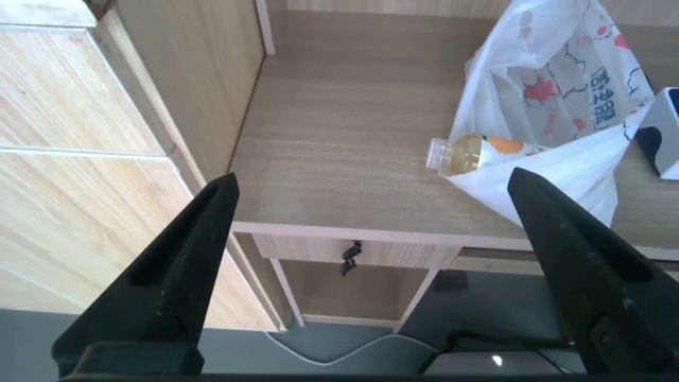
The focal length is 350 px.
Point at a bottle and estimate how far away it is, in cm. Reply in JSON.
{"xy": [480, 150], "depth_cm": 40.2}
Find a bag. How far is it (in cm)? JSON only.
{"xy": [557, 94], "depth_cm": 51.6}
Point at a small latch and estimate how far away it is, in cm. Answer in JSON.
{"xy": [352, 253], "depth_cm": 44.7}
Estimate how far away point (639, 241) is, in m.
0.407
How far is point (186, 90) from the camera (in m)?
0.327
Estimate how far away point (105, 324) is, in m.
0.072
